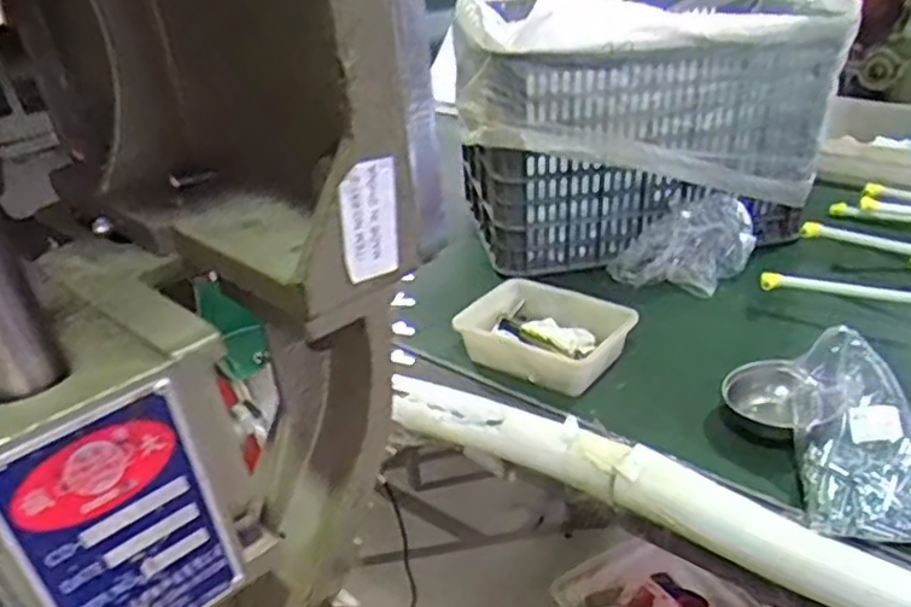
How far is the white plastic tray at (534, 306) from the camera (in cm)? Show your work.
Edges: (465, 307), (618, 358)
Actual size ≈ 24.8 cm
Apparent size = √((618 − 465)² + (358 − 307)²) = 161 px
Focal length ≈ 770 px
Distance from the camera = focal length × actual size / apparent size = 770 × 24.8 / 161 = 118.6 cm
